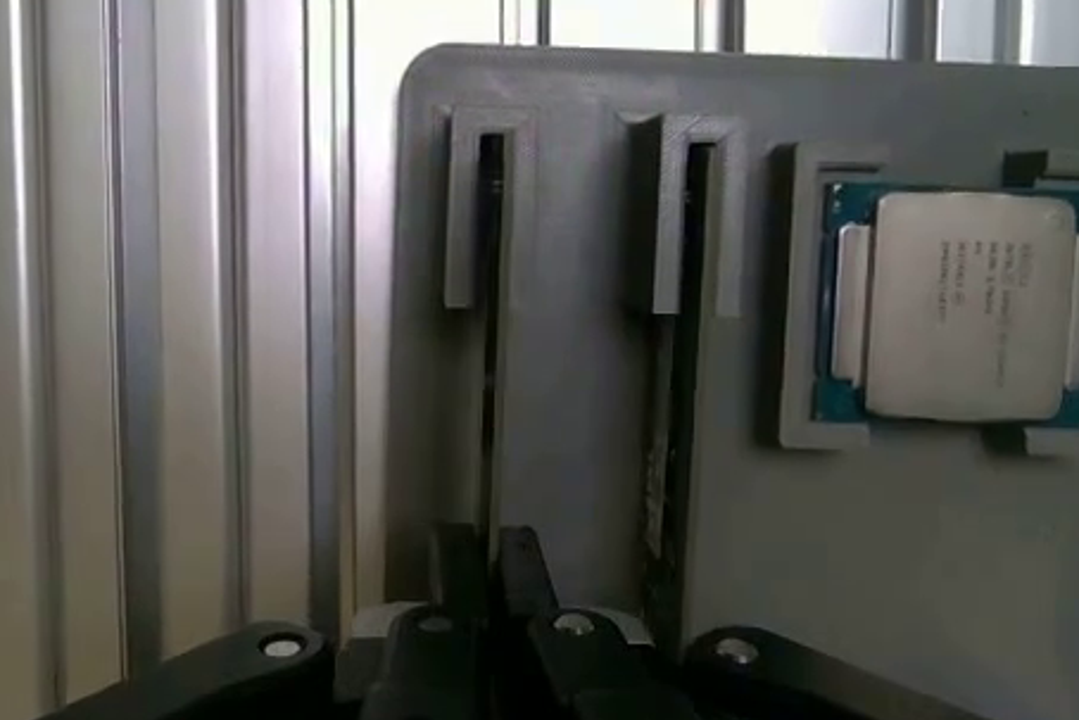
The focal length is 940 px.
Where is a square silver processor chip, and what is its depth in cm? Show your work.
Pixel: (970, 286)
Edges: (962, 422), (977, 194)
Apparent size = sqrt((977 - 962)^2 + (422 - 194)^2) = 228 px
True size ≈ 4.1 cm
Depth = focal length * true size / apparent size = 940 * 4.1 / 228 = 16.9 cm
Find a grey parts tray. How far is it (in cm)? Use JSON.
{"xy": [607, 286], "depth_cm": 18.0}
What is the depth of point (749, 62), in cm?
17.9
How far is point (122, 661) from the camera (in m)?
0.195
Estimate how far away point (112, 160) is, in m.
0.191
